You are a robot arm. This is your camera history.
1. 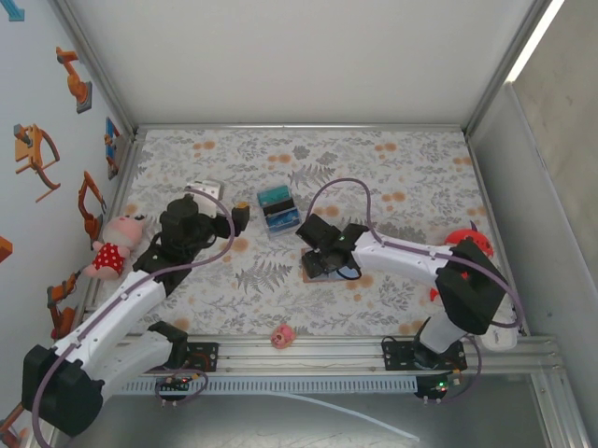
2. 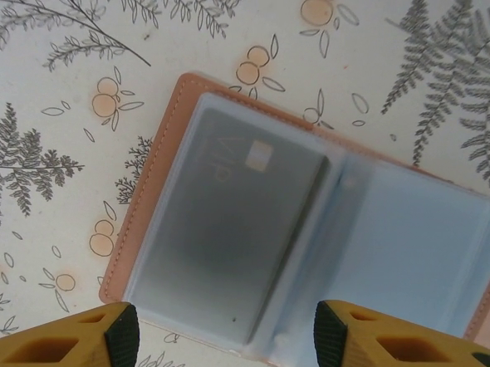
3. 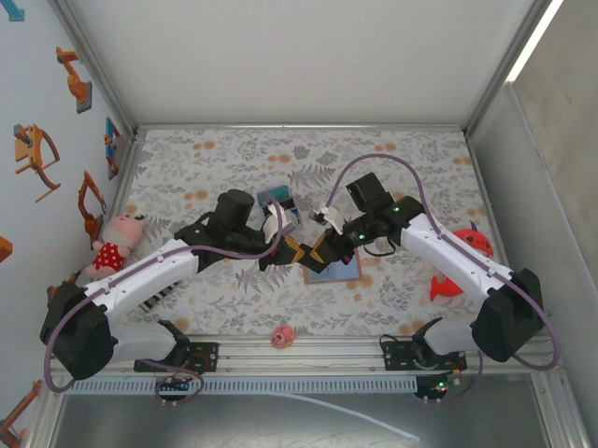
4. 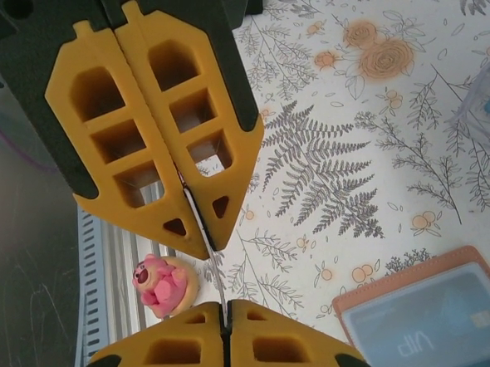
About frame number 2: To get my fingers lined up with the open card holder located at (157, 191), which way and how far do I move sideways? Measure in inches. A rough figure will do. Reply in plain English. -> Looks like 1 inch to the left.
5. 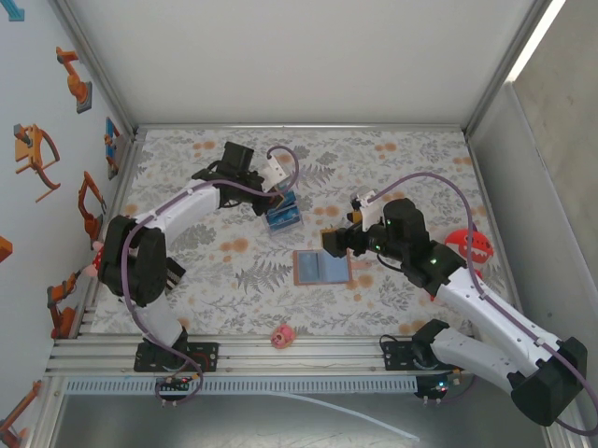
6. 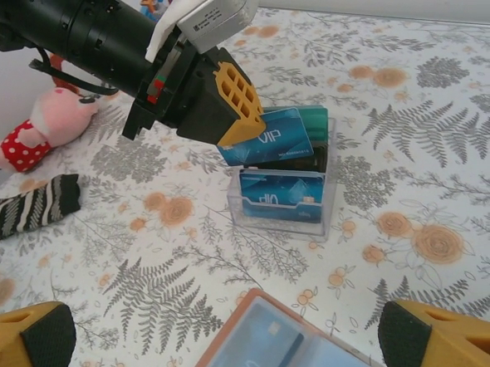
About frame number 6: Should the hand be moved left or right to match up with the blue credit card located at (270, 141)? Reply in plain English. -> Right, as far as I can tell.
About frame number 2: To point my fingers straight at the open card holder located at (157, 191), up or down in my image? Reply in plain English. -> Up.
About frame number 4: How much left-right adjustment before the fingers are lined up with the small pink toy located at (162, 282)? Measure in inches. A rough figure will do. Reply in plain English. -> I'd say 2 inches to the left.
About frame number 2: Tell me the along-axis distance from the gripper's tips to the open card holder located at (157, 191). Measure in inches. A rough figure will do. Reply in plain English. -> Approx. 2 inches.
